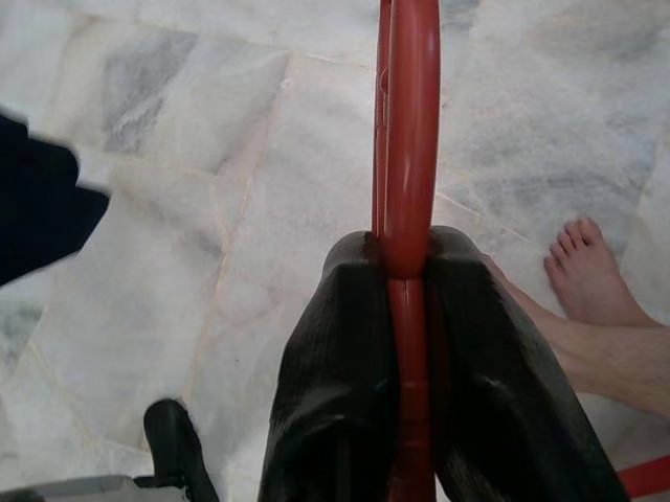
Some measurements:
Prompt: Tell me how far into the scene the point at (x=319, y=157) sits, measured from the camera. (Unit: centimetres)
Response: 69.4 cm

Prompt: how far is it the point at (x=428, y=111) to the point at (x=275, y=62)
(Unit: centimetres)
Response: 73.4 cm

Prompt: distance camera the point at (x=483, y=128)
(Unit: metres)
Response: 0.668 m

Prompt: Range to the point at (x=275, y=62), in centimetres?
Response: 73.1 cm

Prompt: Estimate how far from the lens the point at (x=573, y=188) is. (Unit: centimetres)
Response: 64.3 cm

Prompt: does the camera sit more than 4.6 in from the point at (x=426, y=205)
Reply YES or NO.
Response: NO

